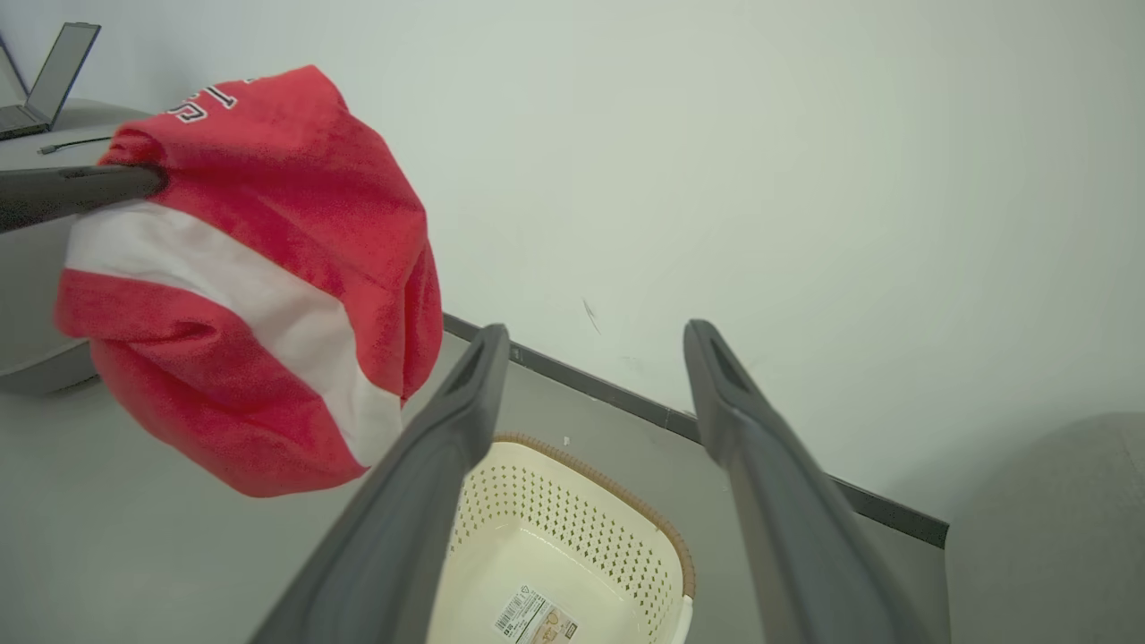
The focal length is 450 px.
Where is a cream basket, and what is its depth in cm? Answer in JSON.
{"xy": [546, 523], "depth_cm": 56.0}
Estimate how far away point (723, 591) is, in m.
0.531
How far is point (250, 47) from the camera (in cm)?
84.7
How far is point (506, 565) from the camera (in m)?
0.537
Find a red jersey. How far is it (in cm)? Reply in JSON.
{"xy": [260, 269], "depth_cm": 16.4}
